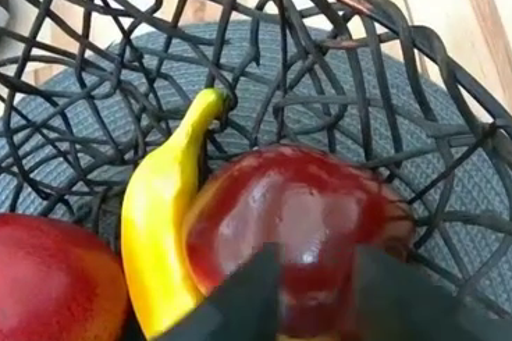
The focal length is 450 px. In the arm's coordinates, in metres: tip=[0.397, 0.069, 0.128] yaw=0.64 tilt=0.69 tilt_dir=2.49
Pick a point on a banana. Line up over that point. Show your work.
Banana: pixel (152, 213)
Where the gripper would land: (330, 272)
Gap right in the picture ~ -0.066 m
Gap up in the picture ~ 0.025 m
Picture right, in the arm's axes = (cos(yaw), sin(yaw)) = (cos(0.64), sin(0.64)) = (0.802, 0.597)
Picture up, in the arm's axes = (-sin(yaw), cos(yaw)) = (-0.597, 0.802)
Move = gap right * picture right + gap up * picture up = -0.066 * (0.802, 0.597) + 0.025 * (-0.597, 0.802) = (-0.068, -0.019) m
Goal = tip + move = (0.397, 0.069) + (-0.068, -0.019) = (0.329, 0.050) m
Distance to move = sqrt((-0.068)**2 + (-0.019)**2) = 0.071 m
Lined up to begin with (within 0.02 m)? 0.071 >= 0.02, so no
